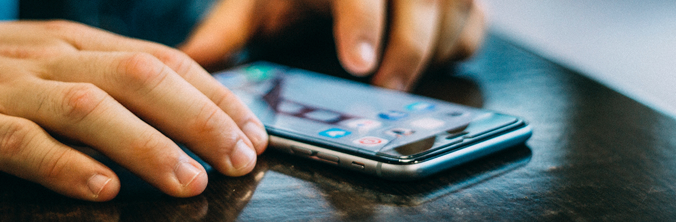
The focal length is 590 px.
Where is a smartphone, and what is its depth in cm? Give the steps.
Pixel: (368, 124)
Edges: (214, 75), (524, 140)
Span in pixels = sqrt((524 - 214)^2 + (140 - 75)^2) = 317 px
Physical span: about 12.8 cm
Distance = focal length * physical span / span in pixels = 590 * 12.8 / 317 = 23.8 cm
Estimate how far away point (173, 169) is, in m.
0.193
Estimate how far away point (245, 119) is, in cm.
22.8
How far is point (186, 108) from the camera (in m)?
0.214
